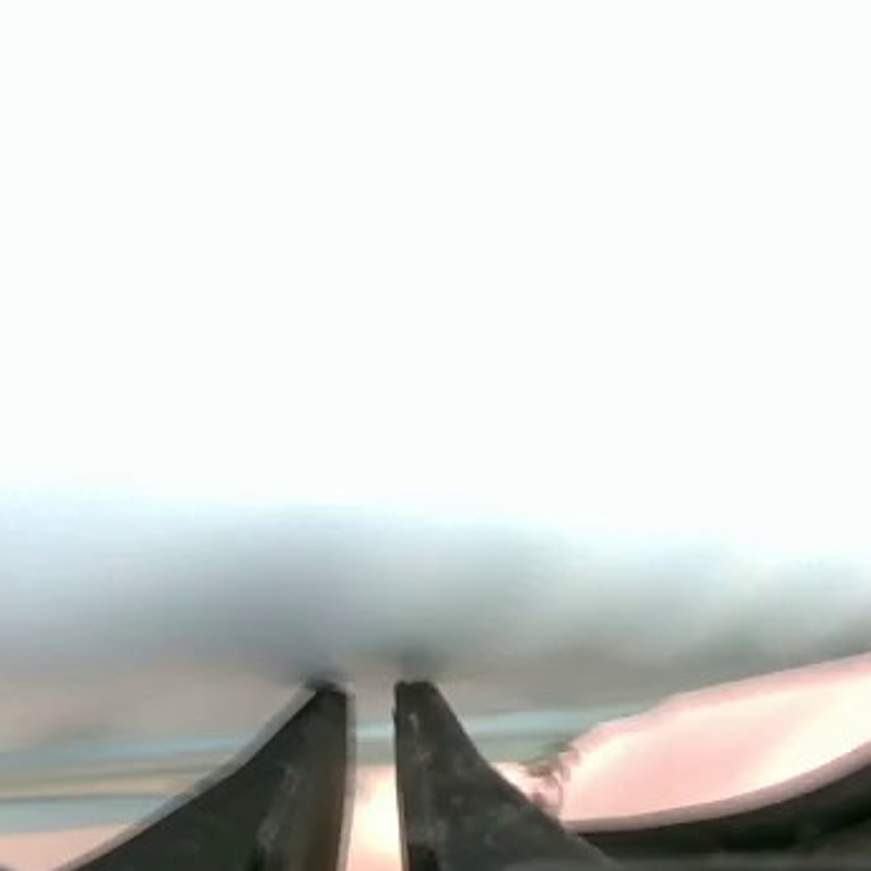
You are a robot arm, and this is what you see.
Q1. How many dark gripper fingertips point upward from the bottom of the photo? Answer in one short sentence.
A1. There are two dark gripper fingertips.

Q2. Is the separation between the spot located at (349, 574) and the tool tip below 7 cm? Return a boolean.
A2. true

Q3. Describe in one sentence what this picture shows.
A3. Two dark gripper fingers reach up to a blurry, washed-out white surface that fills most of the view, with a bright pinkish area at the lower right.

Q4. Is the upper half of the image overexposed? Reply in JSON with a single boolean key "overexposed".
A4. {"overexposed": true}

